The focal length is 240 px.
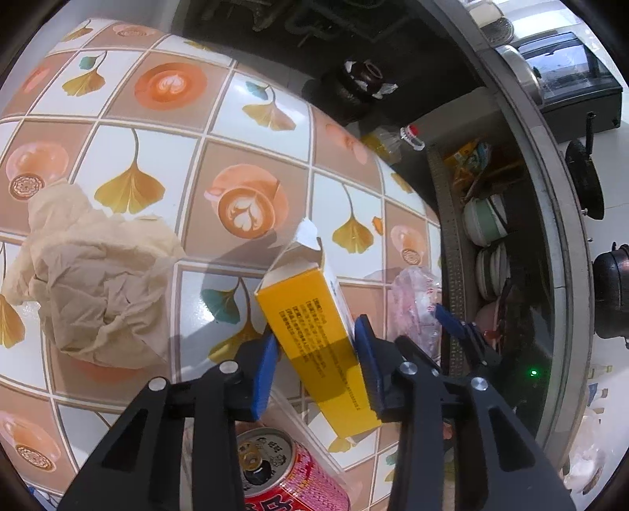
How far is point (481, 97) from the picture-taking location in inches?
20.76

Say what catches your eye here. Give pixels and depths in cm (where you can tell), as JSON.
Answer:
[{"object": "red drink can", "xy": [283, 476]}, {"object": "patterned table", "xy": [157, 130], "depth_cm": 13.6}, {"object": "crumpled brown paper", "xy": [94, 279]}]

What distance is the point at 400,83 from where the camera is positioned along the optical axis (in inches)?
33.90

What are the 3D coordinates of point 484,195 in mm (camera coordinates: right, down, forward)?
(619, -245, 695)

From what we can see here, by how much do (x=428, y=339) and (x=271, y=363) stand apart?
0.258m

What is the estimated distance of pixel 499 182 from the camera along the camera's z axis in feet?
2.465

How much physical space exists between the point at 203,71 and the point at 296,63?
41.64 inches

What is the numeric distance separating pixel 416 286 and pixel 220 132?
27.0cm

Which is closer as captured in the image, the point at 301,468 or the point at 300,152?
the point at 301,468

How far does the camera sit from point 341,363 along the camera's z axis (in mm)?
113

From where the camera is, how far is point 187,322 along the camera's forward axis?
0.138 m

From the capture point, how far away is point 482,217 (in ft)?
2.125

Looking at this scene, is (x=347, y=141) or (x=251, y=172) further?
(x=347, y=141)

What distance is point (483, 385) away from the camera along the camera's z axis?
6.3 cm

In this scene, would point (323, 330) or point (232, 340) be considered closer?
point (323, 330)

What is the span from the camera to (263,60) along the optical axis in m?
0.785

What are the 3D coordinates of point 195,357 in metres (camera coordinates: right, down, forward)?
(-0.077, 0.061, 0.136)

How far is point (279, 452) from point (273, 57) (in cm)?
129.8
